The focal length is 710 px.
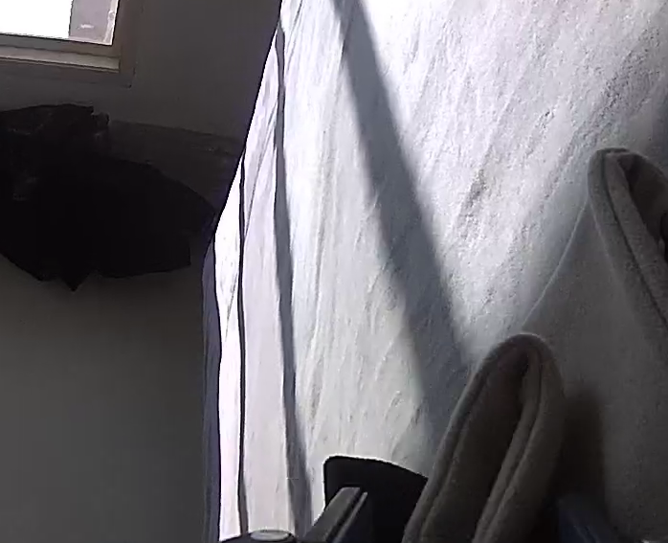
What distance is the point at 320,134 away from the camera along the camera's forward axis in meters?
0.71

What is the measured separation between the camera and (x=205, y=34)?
8.147ft

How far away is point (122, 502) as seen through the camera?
2.00m

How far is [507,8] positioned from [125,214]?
227.4 centimetres

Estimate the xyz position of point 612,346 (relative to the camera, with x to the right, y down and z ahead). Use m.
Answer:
(0.054, 0.014, 0.132)

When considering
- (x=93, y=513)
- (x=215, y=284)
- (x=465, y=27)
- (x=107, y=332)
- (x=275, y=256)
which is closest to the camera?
(x=465, y=27)

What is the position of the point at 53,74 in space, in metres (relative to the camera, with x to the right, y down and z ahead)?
(-1.096, -0.759, 2.519)

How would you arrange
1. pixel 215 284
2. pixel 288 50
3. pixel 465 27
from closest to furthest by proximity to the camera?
pixel 465 27
pixel 288 50
pixel 215 284

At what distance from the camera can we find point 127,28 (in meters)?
2.45

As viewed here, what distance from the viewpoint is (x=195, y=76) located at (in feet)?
8.49

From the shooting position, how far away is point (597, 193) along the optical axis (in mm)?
147

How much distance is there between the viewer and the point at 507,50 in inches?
12.04

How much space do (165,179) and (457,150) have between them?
90.15 inches

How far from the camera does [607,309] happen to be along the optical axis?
0.448ft

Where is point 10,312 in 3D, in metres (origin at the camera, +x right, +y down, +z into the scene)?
(-1.183, 0.124, 2.393)

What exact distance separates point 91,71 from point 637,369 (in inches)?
107.07

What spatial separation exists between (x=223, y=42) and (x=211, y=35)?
0.05 meters

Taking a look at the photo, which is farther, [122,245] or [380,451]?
[122,245]

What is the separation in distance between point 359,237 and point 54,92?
2440mm

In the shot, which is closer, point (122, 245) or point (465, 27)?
point (465, 27)

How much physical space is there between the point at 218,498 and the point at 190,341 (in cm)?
123.3

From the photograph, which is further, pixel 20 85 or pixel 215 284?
pixel 20 85

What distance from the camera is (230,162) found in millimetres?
2705
